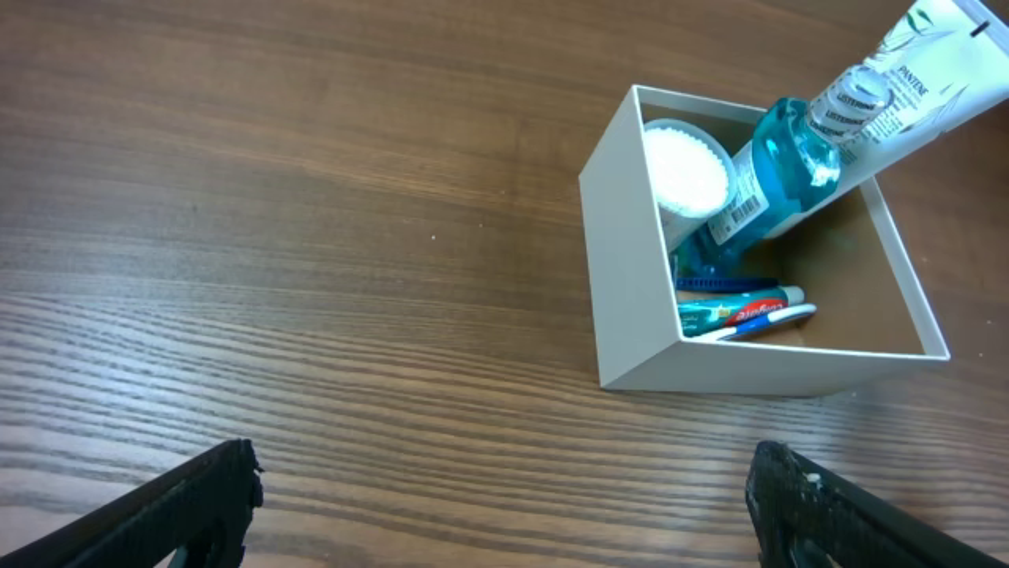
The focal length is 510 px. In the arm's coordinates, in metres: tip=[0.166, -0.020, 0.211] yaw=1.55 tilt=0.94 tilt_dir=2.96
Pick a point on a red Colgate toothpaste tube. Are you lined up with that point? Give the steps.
Red Colgate toothpaste tube: at (705, 314)
Spot straight below the gripper: (412, 515)
Gap right in the picture ≈ 0.198 m
Gap up in the picture ≈ 0.138 m
Picture right, in the arm's axes = (cos(yaw), sin(yaw)) = (cos(1.55), sin(1.55)) = (0.021, 1.000)
Picture up, in the arm's axes = (-sin(yaw), cos(yaw)) = (-1.000, 0.021)
Move = gap right × picture right + gap up × picture up = 0.198 × (0.021, 1.000) + 0.138 × (-1.000, 0.021) = (-0.134, 0.201) m
Goal = tip + move = (0.166, -0.020) + (-0.134, 0.201) = (0.032, 0.181) m
Distance to move = √((-0.134)² + 0.201²) = 0.242 m
Lined up (within 0.02 m)? 0.242 ≥ 0.02, so no
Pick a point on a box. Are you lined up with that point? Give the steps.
Box: at (871, 336)
Spot straight below the gripper: (412, 515)
Gap right in the picture ≈ 0.299 m
Gap up in the picture ≈ 0.116 m
Picture right, in the arm's axes = (cos(yaw), sin(yaw)) = (cos(1.55), sin(1.55)) = (0.021, 1.000)
Picture up, in the arm's axes = (-sin(yaw), cos(yaw)) = (-1.000, 0.021)
Move = gap right × picture right + gap up × picture up = 0.299 × (0.021, 1.000) + 0.116 × (-1.000, 0.021) = (-0.110, 0.301) m
Goal = tip + move = (0.166, -0.020) + (-0.110, 0.301) = (0.056, 0.281) m
Distance to move = √((-0.110)² + 0.301²) = 0.320 m
Lined up (within 0.02 m)? 0.320 ≥ 0.02, so no
